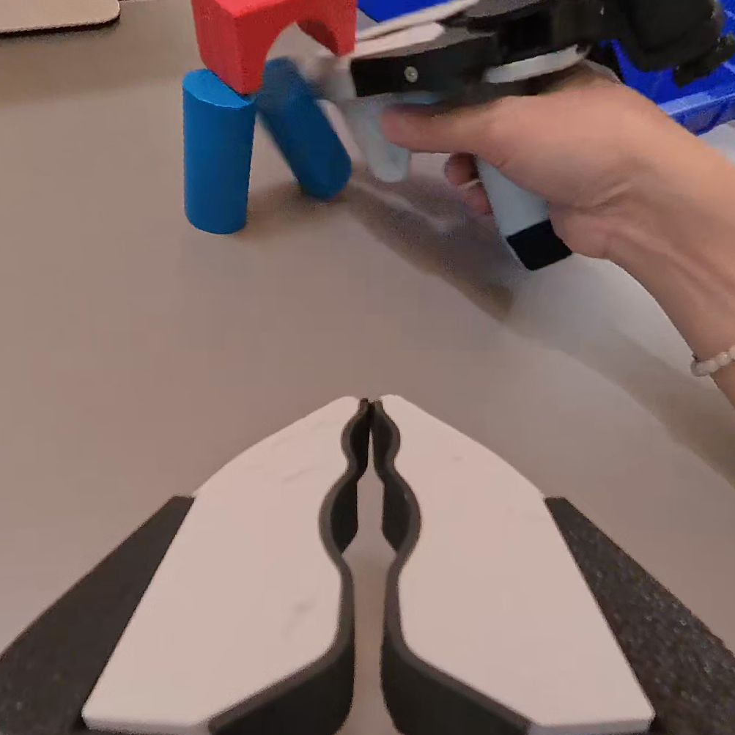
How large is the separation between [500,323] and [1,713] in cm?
27.4

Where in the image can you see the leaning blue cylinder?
[305,136]

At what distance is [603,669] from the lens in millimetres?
64

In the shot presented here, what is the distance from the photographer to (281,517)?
88mm

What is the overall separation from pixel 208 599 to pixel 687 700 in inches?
2.28

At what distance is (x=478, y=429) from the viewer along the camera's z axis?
0.253 metres

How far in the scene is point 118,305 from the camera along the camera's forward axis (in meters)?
0.248

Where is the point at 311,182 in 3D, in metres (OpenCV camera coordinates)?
(-0.029, -0.092, 0.323)

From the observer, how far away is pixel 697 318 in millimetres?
255

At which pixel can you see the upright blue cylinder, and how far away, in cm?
[214,163], 27.0 cm

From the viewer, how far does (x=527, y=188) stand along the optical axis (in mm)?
269

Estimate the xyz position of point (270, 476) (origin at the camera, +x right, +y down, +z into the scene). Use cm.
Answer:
(-1.6, 1.9, 9.7)

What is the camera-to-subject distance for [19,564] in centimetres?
17.0

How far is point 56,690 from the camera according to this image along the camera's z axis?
6.2 centimetres
